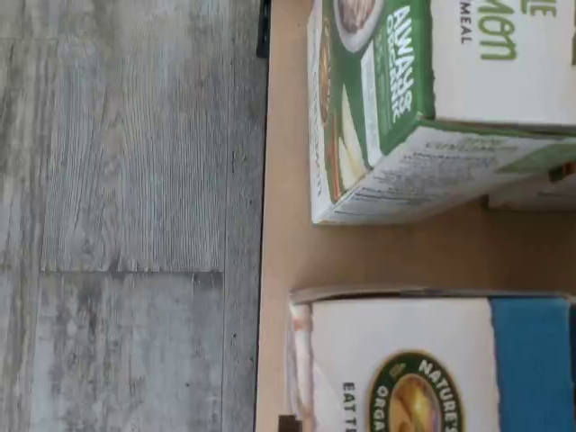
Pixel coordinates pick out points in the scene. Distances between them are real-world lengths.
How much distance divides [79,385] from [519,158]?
0.339 metres

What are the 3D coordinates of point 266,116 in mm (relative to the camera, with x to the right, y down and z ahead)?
(-18, -70, 345)

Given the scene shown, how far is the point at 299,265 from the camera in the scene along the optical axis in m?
0.330

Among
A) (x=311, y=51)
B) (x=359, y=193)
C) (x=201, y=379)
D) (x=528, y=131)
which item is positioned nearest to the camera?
(x=528, y=131)

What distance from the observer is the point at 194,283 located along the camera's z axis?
402 mm

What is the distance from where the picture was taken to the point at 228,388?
39.3 centimetres

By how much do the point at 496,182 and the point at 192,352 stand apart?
267 millimetres

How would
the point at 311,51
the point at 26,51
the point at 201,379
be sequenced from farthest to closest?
the point at 26,51 → the point at 201,379 → the point at 311,51

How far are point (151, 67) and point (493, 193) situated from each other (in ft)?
0.888

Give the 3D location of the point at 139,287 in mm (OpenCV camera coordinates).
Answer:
(-114, 45, 398)

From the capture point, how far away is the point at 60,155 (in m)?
0.409

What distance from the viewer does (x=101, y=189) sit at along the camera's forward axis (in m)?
0.407

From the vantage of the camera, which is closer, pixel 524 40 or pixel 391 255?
pixel 524 40

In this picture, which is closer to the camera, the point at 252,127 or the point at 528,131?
the point at 528,131

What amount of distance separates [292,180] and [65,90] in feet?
0.671

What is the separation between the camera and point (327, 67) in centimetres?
25.1

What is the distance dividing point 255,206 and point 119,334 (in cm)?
13.5

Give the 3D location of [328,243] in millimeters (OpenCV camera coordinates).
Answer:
(20, 11, 333)

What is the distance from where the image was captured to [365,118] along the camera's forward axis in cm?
18.2

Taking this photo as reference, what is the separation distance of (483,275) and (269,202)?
0.139 m

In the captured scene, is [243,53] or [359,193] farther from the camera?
[243,53]

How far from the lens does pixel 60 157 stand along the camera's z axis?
1.340 feet

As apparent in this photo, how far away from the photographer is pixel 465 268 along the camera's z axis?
1.099 feet
